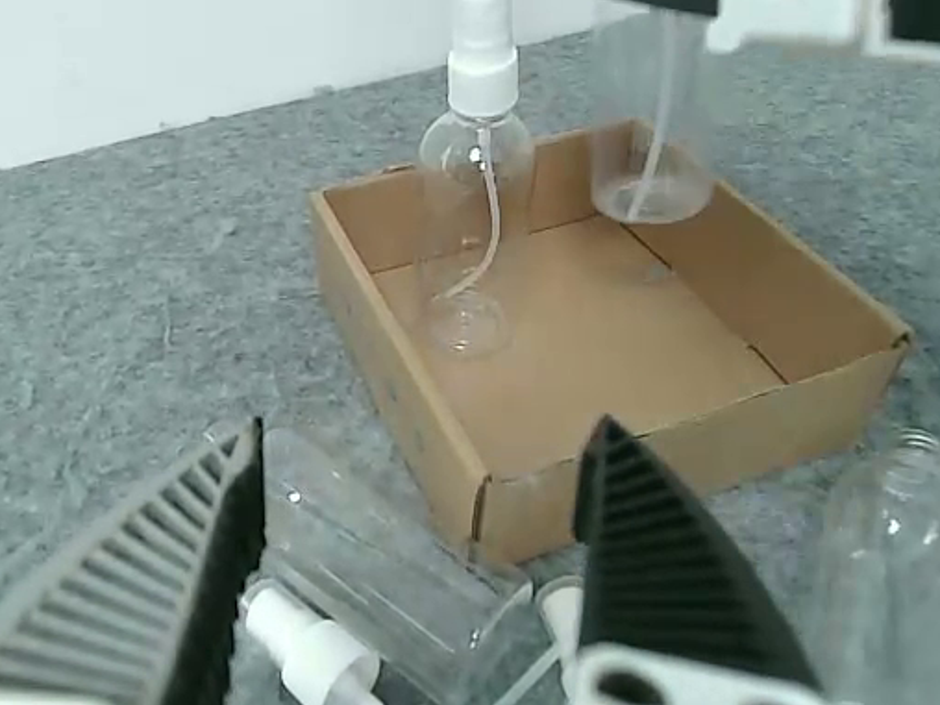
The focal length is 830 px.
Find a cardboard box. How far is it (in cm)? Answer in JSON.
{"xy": [400, 359], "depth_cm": 24.4}
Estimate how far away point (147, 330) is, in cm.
31.9
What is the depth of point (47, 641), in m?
0.082
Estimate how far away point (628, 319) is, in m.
0.311
